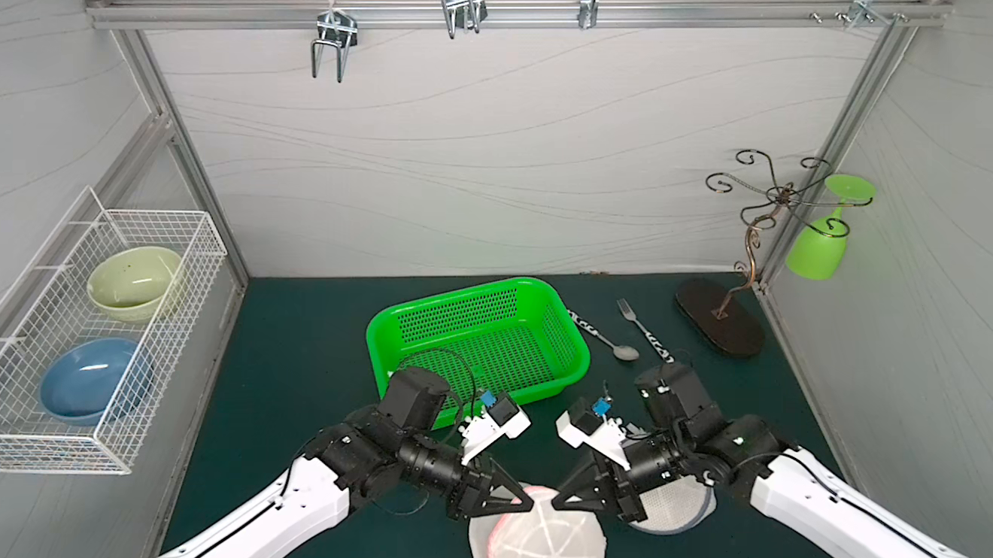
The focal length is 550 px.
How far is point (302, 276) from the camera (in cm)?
125.8
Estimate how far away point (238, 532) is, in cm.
47.0
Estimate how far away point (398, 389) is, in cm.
59.8
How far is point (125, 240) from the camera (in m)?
0.806
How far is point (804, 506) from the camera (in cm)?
50.3
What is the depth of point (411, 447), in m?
0.626
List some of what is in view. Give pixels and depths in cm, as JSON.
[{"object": "blue ceramic bowl", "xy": [80, 383], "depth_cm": 66.3}]
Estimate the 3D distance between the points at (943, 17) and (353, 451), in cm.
102.2
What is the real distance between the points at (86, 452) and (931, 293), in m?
1.124
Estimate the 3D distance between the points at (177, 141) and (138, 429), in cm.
58.7
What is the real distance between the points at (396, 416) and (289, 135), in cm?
65.9
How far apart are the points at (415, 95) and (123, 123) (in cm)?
46.5
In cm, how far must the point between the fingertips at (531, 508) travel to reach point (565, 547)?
6.6
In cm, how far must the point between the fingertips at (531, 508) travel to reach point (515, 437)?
9.9
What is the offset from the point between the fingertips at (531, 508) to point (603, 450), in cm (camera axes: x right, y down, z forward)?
7.9, -8.1, -4.2
